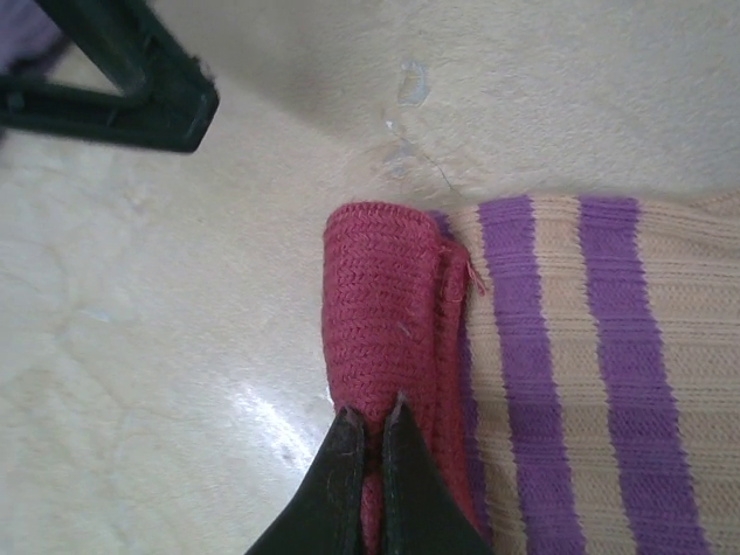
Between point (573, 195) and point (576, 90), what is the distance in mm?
31

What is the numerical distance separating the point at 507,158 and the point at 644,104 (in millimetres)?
33

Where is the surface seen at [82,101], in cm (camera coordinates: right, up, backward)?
(-5.5, 3.3, -8.6)

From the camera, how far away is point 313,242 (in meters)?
0.134

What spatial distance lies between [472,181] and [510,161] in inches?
0.41

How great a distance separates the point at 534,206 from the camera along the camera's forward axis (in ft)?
0.341

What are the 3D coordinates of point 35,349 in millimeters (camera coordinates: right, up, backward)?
(-126, -27, -171)

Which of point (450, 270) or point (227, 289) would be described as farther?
point (227, 289)

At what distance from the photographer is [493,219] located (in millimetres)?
107

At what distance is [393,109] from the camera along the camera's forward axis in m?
0.132

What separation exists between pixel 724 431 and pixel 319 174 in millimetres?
115

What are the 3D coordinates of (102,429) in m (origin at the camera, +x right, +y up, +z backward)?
(-0.089, -0.051, -0.151)

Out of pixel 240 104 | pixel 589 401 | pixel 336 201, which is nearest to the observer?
pixel 589 401

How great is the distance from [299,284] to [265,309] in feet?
0.043

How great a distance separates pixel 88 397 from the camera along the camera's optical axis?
15.6 centimetres

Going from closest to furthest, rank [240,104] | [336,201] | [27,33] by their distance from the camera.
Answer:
[336,201] → [240,104] → [27,33]

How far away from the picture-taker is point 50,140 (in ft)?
0.623

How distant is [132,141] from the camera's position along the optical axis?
0.090 meters

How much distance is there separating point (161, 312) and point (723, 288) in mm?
153

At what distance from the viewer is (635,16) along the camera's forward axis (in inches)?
4.41

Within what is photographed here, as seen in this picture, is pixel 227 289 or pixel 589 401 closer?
pixel 589 401

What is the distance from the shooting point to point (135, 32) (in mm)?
86

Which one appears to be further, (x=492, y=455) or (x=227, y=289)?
(x=227, y=289)
